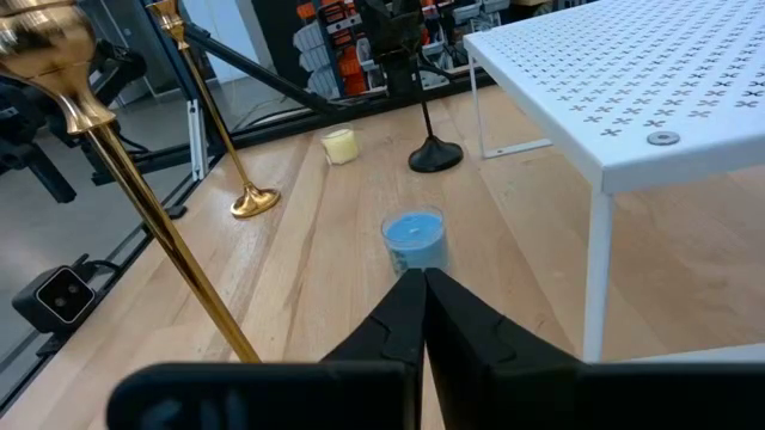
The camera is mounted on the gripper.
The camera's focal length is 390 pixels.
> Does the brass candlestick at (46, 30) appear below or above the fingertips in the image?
In the image, the brass candlestick at (46, 30) is above the fingertips.
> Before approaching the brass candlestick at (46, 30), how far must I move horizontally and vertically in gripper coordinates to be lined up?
Shift 11.7 cm to the left and 6.8 cm up.
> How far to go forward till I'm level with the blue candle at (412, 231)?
18.9 cm.
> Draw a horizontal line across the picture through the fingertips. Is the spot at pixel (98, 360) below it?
Yes.
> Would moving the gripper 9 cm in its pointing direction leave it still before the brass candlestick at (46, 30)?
no
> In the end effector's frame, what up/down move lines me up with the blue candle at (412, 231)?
In gripper coordinates, the vertical correction needed to align with the blue candle at (412, 231) is 6.3 cm down.
